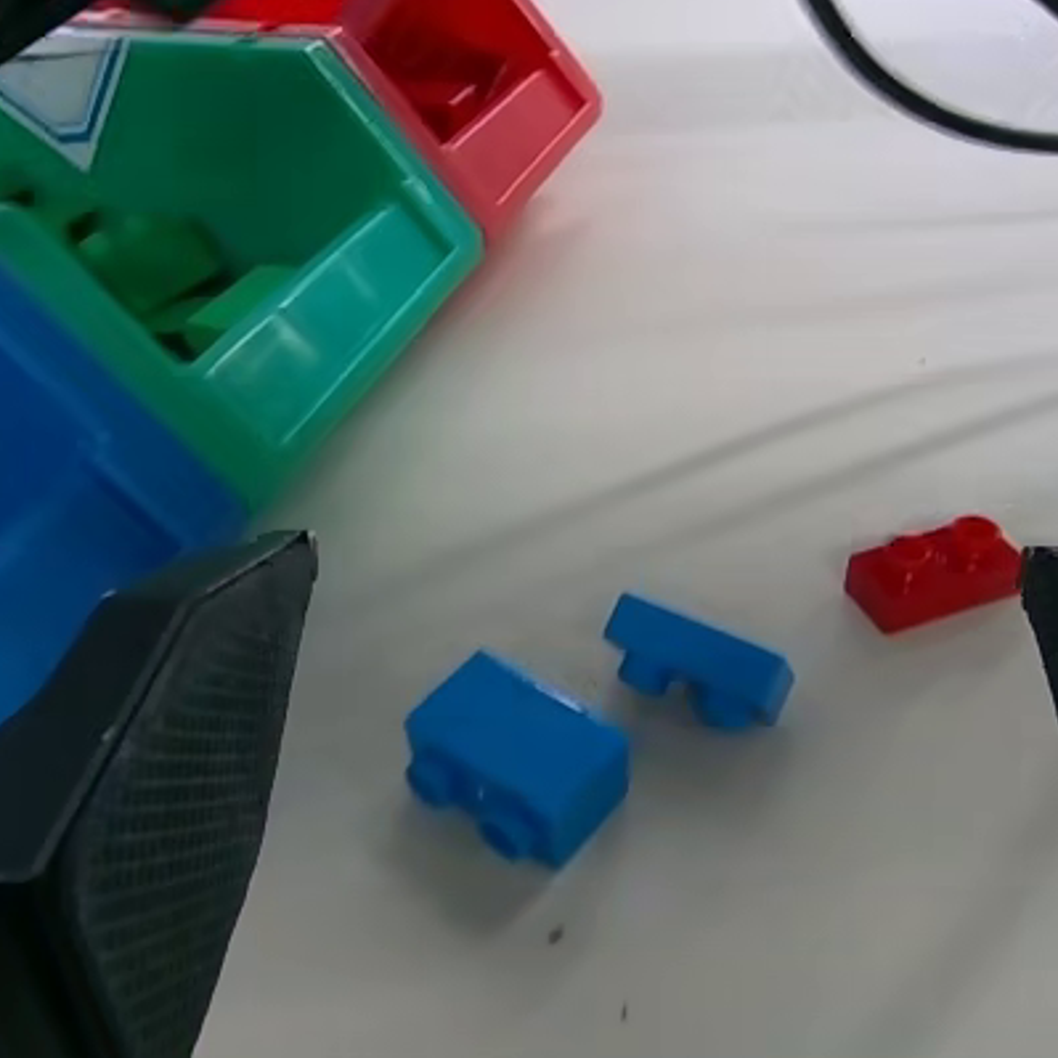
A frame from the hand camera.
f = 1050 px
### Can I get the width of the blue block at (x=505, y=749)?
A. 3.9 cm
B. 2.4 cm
B

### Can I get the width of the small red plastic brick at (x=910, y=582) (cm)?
1.7 cm

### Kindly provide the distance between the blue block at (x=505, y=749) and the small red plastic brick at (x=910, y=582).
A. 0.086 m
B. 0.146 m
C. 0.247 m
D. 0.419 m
A

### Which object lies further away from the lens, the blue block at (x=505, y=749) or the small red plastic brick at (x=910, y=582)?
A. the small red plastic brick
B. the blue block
A

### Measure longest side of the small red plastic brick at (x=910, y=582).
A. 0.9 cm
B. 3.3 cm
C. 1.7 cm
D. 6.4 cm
B

